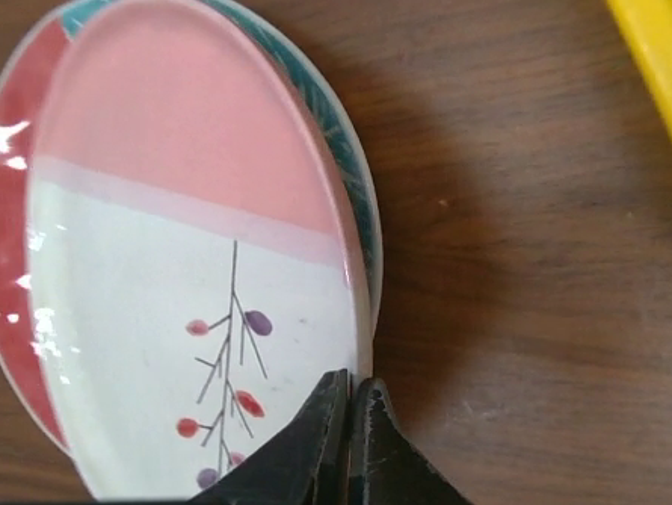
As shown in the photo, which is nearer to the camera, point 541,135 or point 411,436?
point 541,135

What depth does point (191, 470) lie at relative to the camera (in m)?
0.220

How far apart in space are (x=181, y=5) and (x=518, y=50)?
113 mm

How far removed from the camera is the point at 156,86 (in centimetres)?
21.7

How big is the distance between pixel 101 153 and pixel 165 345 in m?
0.081

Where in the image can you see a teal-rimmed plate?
[351, 176]

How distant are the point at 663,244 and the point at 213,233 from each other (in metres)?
0.151

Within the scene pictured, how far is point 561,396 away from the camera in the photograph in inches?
8.01

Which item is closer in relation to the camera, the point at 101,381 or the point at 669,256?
the point at 669,256

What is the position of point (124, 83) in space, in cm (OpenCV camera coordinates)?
(-7.8, -6.2, 22.9)

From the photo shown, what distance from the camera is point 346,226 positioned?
15.4 cm

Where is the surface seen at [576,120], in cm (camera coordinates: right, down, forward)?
(8.1, -4.5, 19.5)

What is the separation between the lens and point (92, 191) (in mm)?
251

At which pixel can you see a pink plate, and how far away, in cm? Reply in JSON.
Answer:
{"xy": [166, 272], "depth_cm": 22.5}

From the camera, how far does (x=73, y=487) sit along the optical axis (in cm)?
32.3

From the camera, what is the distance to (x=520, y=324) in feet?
0.683

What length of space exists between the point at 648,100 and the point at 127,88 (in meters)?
0.183

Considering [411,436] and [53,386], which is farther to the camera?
[53,386]

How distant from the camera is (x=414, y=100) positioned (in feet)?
0.721
